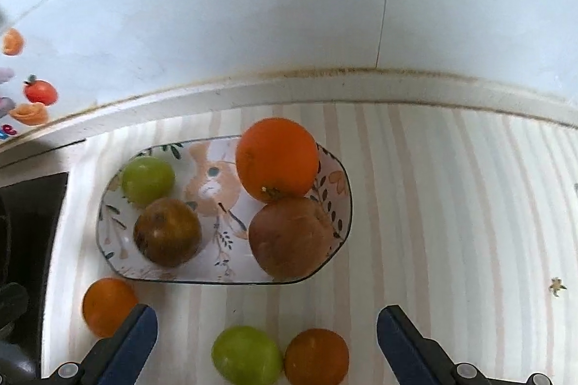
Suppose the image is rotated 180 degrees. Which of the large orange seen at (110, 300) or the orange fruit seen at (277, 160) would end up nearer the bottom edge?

the orange fruit

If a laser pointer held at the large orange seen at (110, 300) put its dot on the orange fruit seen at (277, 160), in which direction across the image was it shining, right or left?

right

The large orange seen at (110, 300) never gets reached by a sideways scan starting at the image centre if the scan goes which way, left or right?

right

